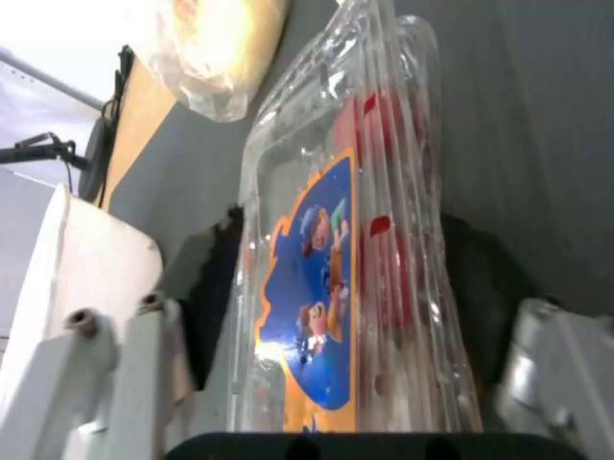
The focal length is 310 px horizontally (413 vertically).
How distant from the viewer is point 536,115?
10.3 centimetres

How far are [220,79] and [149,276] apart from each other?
15.5 cm

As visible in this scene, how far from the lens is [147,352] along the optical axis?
7.1 centimetres

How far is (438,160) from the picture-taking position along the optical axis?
0.122 m

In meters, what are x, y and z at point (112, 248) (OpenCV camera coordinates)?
(-0.166, 0.011, 0.264)

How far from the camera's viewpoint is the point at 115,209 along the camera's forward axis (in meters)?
0.491

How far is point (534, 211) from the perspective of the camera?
0.099 meters

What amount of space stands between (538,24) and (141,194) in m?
0.411

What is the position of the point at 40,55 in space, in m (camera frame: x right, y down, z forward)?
(-0.590, -0.292, 0.681)

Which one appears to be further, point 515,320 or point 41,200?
point 41,200

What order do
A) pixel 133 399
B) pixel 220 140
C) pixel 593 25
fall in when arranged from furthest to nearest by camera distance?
pixel 220 140 → pixel 593 25 → pixel 133 399

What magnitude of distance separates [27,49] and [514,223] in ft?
3.055

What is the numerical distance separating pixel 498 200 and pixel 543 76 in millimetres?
34

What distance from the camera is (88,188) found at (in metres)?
0.635

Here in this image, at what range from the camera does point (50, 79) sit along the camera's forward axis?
2.398 feet

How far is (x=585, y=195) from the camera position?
9.1cm

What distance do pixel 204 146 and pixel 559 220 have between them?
254mm

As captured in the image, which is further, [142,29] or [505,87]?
[142,29]

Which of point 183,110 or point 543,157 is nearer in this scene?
point 543,157

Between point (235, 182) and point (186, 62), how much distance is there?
0.069 metres

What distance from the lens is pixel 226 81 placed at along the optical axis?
0.679ft

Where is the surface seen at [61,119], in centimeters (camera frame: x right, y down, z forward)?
(-61.3, -20.9, 76.5)

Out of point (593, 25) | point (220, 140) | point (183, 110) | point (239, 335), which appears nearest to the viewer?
point (593, 25)
